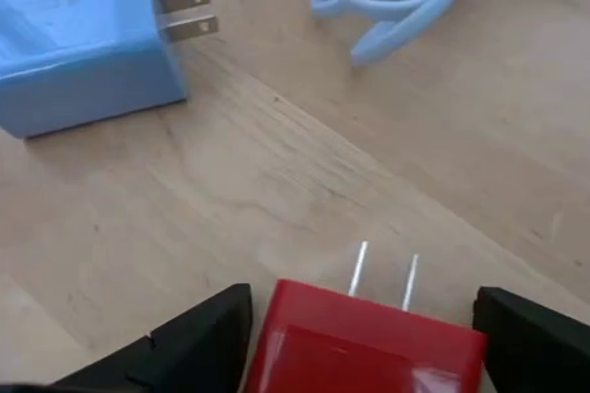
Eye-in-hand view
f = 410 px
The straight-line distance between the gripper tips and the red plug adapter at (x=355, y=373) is 31 mm.
